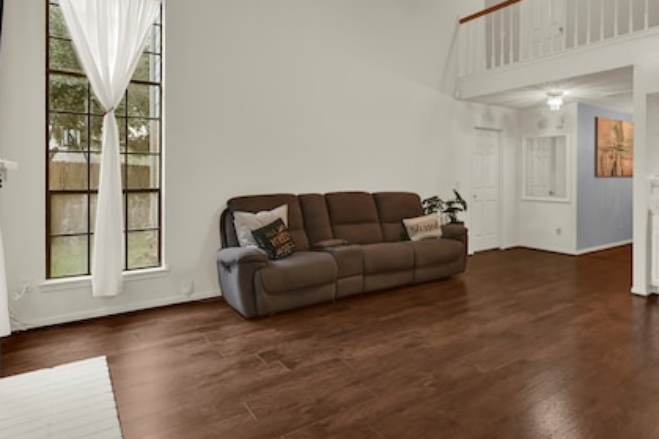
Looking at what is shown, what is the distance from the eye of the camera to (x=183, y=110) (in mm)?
4380

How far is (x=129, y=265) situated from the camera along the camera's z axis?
174 inches

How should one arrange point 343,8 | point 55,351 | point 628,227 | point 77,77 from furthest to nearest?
point 628,227 > point 343,8 > point 77,77 > point 55,351

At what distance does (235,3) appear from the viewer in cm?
456

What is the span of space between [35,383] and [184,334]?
38.9 inches

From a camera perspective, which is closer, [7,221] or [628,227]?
[7,221]

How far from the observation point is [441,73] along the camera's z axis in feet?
20.4

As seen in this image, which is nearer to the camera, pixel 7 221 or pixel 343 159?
pixel 7 221

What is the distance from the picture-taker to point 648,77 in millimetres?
3999

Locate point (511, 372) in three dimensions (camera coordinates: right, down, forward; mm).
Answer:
(1140, 940, 2704)

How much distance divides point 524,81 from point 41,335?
5562 millimetres

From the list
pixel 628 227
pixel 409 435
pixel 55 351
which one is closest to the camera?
pixel 409 435

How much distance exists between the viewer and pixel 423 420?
2.25m

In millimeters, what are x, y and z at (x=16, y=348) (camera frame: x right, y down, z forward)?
(-2181, 893, 3546)

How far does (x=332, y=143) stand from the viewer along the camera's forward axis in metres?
5.33

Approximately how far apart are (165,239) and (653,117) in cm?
502

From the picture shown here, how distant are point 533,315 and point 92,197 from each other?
4.03 m

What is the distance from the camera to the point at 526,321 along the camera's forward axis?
11.8ft

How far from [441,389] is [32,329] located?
3269mm

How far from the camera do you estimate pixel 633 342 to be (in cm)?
305

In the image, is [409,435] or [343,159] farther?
[343,159]

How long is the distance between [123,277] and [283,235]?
1410 millimetres

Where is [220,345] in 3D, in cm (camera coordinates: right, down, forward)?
(-76, 90, 343)
